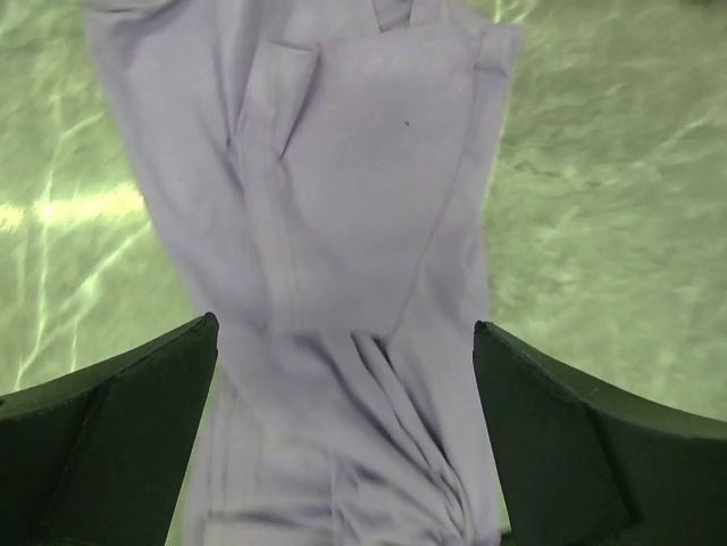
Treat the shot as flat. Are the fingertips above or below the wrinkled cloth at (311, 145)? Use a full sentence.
The fingertips appear below the wrinkled cloth at (311, 145) in the shot.
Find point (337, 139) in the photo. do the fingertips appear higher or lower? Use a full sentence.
In the photo, the fingertips appear lower than point (337, 139).
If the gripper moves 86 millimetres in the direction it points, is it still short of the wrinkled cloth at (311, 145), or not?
yes
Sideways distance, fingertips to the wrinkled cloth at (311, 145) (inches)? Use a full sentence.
I need to move sideways to line up with the wrinkled cloth at (311, 145), and the move is 1.2 inches to the left.
